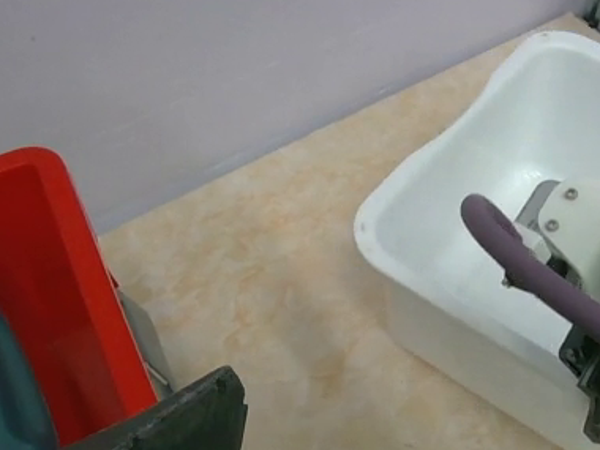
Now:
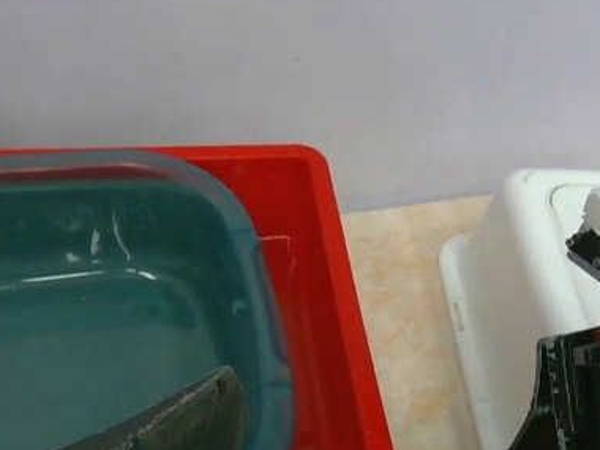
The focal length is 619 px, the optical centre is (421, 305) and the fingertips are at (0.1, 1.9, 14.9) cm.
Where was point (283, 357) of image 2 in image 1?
[24, 428]
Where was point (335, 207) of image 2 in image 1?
[81, 213]
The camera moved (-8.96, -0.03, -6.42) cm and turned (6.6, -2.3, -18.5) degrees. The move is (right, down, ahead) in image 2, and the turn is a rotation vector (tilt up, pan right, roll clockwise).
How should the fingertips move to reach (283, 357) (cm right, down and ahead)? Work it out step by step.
Same point in image 1: (24, 428)
Lens distortion: small
Corrected for the turn = (24, 428) rotated by (-6.6, 2.3, 18.5) degrees = (22, 369)
Disparity in x = 22 - 283 = -261 px
Pixels from centre = 22 - 421 = -399 px
Depth = (focal length × move right - pixels from centre × move ahead) / disparity = (619 × (-8.96) - (-399) × (-6.42)) / (-261) = (-5546.24 - 2561.58) / (-261) = -8107.82 / (-261) = 31.1 cm
Right of the camera = (x - centre x) × depth / focal length = (283 - 421) × 31.1 / 619 = -6.9 cm
Down from the camera = (y - centre y) × depth / focal length = (357 - 305) × 31.1 / 619 = 2.6 cm
From the fingertips = (right, down, depth) - fingertips = (-6.9, 2.6, 31.1) - (0.1, 1.9, 14.9) = (-7.0, 0.7, 16.2) cm
Would the fingertips close on that exact spot? no
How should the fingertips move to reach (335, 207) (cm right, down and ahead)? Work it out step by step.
Same point in image 1: (81, 213)
Lens distortion: small
Corrected for the turn = (81, 213) rotated by (-6.6, 2.3, 18.5) degrees = (152, 190)
Disparity in x = 152 - 335 = -183 px
Pixels from centre = 152 - 421 = -269 px
Depth = (focal length × move right - pixels from centre × move ahead) / disparity = (619 × (-8.96) - (-269) × (-6.42)) / (-183) = (-5546.24 - 1726.98) / (-183) = -7273.22 / (-183) = 39.7 cm
Right of the camera = (x - centre x) × depth / focal length = (335 - 421) × 39.7 / 619 = -5.5 cm
Down from the camera = (y - centre y) × depth / focal length = (207 - 305) × 39.7 / 619 = -6.3 cm
From the fingertips = (right, down, depth) - fingertips = (-5.5, -6.3, 39.7) - (0.1, 1.9, 14.9) = (-5.6, -8.2, 24.8) cm
Would the fingertips close on that exact spot? no
